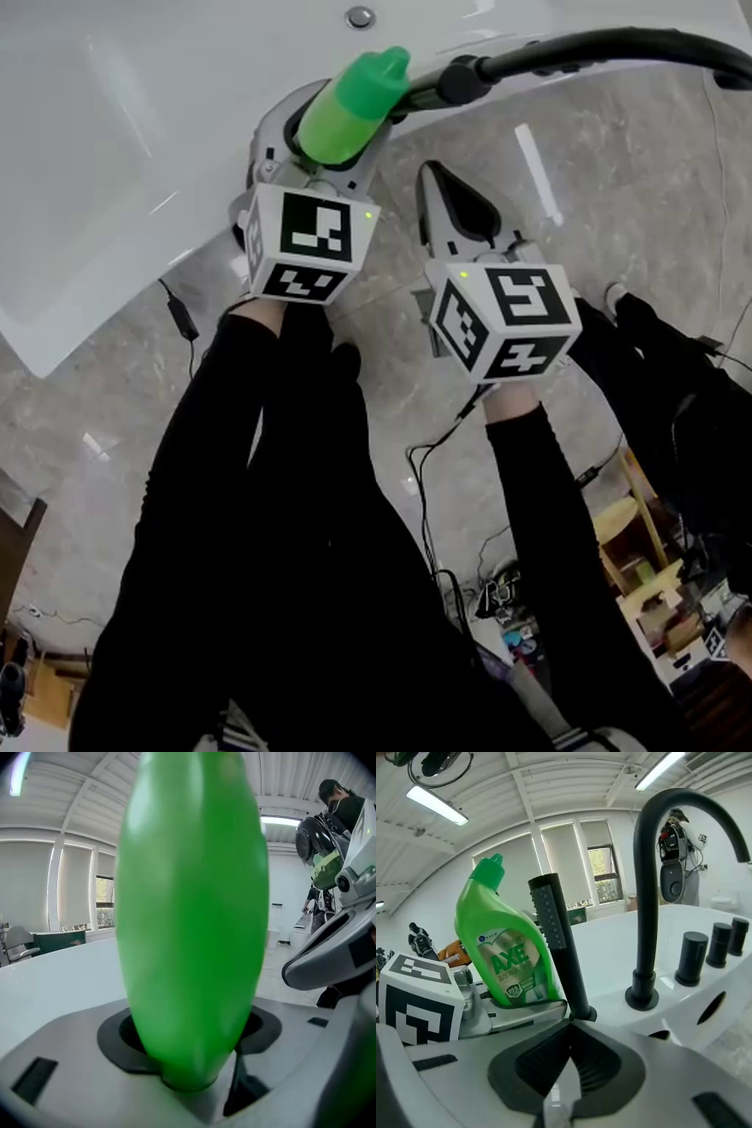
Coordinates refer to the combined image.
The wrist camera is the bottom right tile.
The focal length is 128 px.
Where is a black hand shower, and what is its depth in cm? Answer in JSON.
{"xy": [557, 942], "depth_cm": 11.8}
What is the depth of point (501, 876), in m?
0.11
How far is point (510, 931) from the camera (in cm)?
11.5
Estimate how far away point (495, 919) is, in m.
0.11
